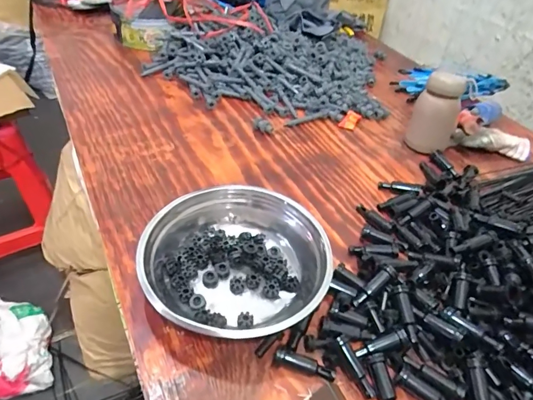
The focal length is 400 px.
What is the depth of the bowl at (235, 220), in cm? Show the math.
Edges: (135, 261), (333, 261)
Physical size ≈ 24.2 cm
Size in pixels = 333 − 135 = 198 px
Distance = focal length × physical size ÷ size in pixels = 400 × 24.2 ÷ 198 = 48.9 cm
